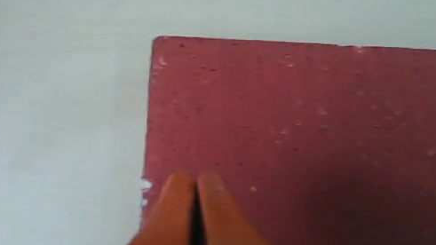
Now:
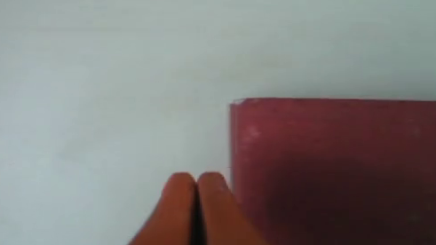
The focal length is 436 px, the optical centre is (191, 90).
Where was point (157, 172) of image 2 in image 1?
[98, 175]
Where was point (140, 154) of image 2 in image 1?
[83, 161]
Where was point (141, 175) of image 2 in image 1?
[84, 179]
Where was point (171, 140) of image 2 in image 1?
[109, 147]
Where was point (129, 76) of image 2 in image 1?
[70, 96]
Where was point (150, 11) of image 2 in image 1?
[86, 42]
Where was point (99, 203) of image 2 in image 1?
[48, 207]
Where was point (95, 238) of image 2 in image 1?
[45, 238]
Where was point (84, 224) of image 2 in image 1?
[35, 227]
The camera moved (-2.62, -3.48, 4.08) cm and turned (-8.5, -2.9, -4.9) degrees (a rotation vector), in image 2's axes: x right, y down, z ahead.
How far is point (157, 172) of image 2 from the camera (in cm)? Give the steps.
Same point in image 1: (98, 175)
Lens distortion: small
Without the rotation = (98, 175) rotated by (8.5, 2.9, 4.9) degrees = (118, 102)
Disparity in y = 102 - 172 = -70 px
Pixels from centre = 102 - 90 = 12 px
Depth = (focal length · move down - pixels from centre · move ahead) / disparity = (436 · (-3.48) - 12 · 4.08) / (-70) = (-1517.28 - 48.96) / (-70) = -1566.24 / (-70) = 22.4 cm
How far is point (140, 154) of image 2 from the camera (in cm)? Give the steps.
Same point in image 1: (83, 161)
Lens distortion: small
Without the rotation = (83, 161) rotated by (8.5, 2.9, 4.9) degrees = (104, 87)
Disparity in y = 87 - 154 = -67 px
Pixels from centre = 87 - 90 = -3 px
Depth = (focal length · move down - pixels from centre · move ahead) / disparity = (436 · (-3.48) - (-3) · 4.08) / (-67) = (-1517.28 - (-12.24)) / (-67) = -1505.04 / (-67) = 22.5 cm
